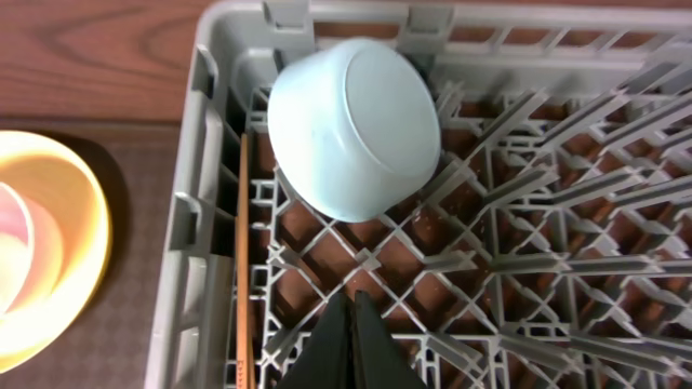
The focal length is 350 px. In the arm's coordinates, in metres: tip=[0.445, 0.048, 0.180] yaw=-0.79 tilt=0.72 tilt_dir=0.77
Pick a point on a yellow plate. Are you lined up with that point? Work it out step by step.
Yellow plate: at (44, 171)
Where the gripper would land if it went straight down: (340, 306)
Error right in the picture ~ -0.247 m
Error up in the picture ~ 0.104 m
Picture right, in the arm's axes = (cos(yaw), sin(yaw)) = (cos(-0.79), sin(-0.79)) = (0.704, -0.710)
Picture up, in the arm's axes = (-sin(yaw), cos(yaw)) = (0.710, 0.704)
Move = error right * picture right + error up * picture up = -0.247 * (0.704, -0.710) + 0.104 * (0.710, 0.704) = (-0.100, 0.249) m
Target = tip + move = (0.445, 0.048) + (-0.100, 0.249) = (0.345, 0.297) m
Length of the move = sqrt((-0.100)**2 + 0.249**2) = 0.268 m
Lined up (within 0.02 m)? 0.268 >= 0.02, so no
